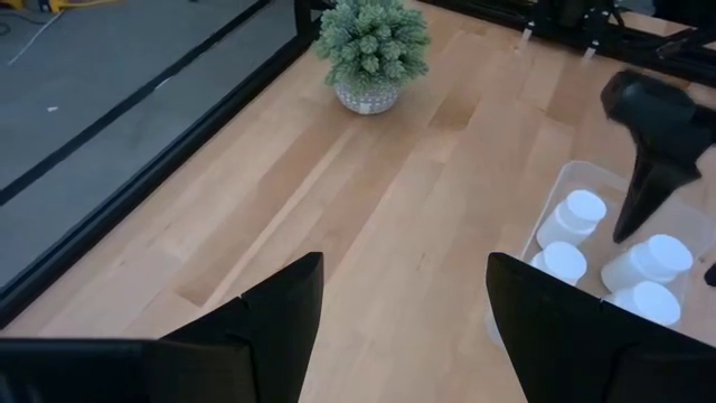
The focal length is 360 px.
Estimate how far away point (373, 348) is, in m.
0.34
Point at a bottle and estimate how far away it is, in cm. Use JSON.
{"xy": [571, 224], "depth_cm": 36.1}
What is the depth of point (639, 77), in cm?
21.2
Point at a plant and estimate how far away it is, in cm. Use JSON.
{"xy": [374, 39], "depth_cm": 42.3}
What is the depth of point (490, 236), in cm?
41.9
